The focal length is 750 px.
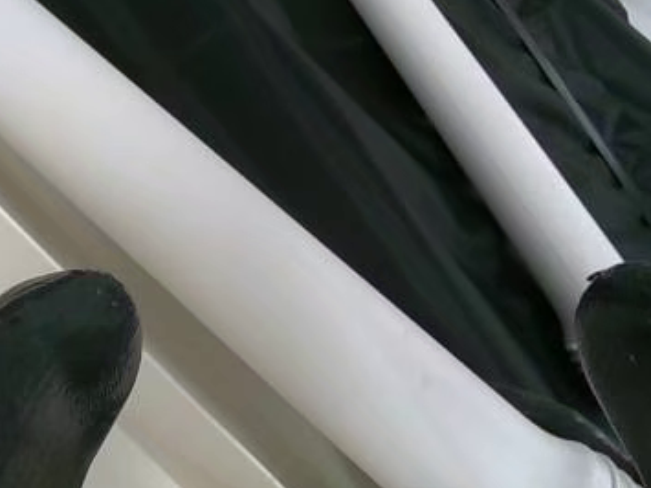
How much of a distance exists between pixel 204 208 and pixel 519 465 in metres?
0.079

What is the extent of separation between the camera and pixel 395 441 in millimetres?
146

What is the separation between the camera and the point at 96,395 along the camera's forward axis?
8.6 centimetres

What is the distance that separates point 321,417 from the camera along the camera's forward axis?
0.149 meters

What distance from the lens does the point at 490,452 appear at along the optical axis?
14.5 cm

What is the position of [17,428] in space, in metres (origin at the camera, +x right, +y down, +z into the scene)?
(-0.028, 0.017, 0.066)

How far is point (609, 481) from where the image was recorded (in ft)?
0.491

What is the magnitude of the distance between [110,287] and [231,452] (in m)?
0.074

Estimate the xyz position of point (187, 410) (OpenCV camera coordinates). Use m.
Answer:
(-0.029, 0.035, 0.155)

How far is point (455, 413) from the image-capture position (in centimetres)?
14.7

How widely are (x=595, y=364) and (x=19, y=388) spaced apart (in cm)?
7.2

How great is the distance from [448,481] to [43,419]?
0.094 m

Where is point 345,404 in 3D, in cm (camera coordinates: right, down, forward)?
(0.4, 3.1, 14.5)

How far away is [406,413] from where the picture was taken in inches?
5.71

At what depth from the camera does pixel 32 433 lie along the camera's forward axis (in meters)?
0.069

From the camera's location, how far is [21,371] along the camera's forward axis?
0.071m
